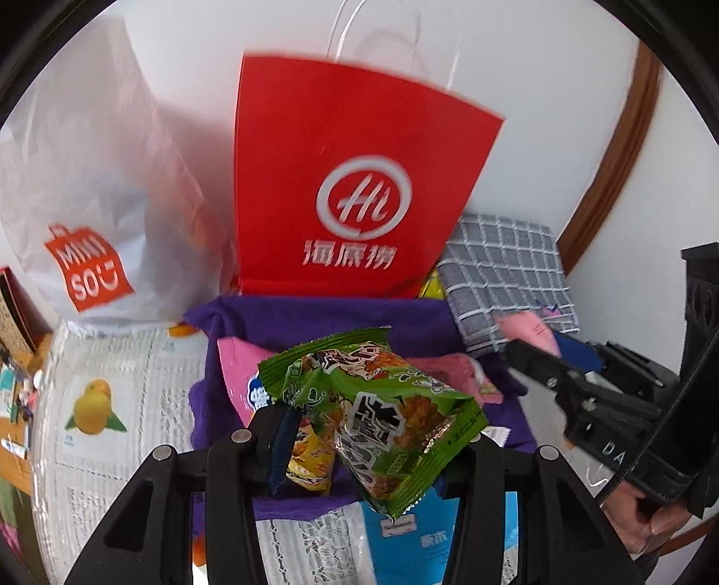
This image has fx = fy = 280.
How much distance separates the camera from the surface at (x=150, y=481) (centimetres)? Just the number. 4.9
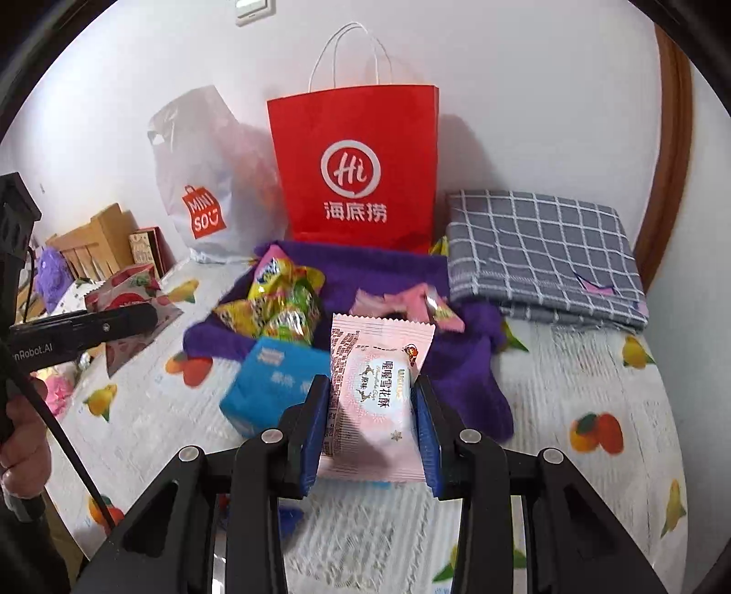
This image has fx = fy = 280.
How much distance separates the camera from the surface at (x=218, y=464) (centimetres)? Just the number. 6.5
